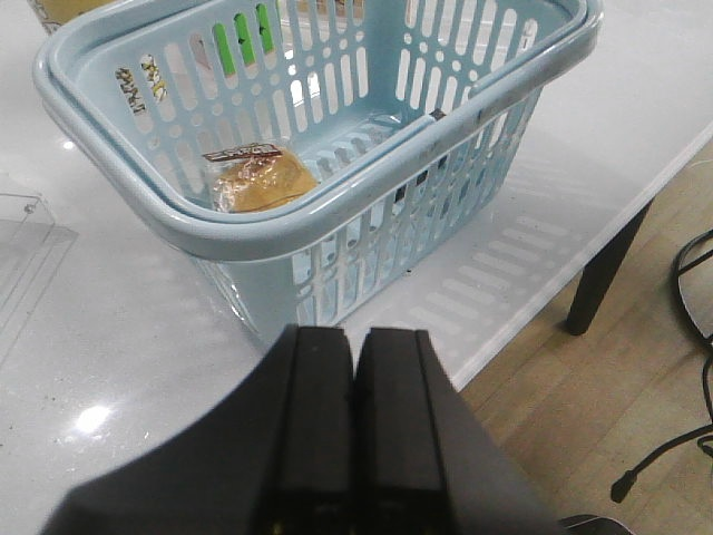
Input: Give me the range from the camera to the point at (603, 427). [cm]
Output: Depth: 109.4 centimeters.
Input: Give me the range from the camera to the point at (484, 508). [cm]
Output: Depth: 6.6 centimeters.
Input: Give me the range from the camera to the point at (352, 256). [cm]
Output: Depth: 35.3 centimeters.
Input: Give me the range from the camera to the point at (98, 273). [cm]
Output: Depth: 45.2 centimeters.
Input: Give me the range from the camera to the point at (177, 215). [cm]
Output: Depth: 24.5 centimeters.
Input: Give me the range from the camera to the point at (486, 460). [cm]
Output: Depth: 7.5 centimeters.
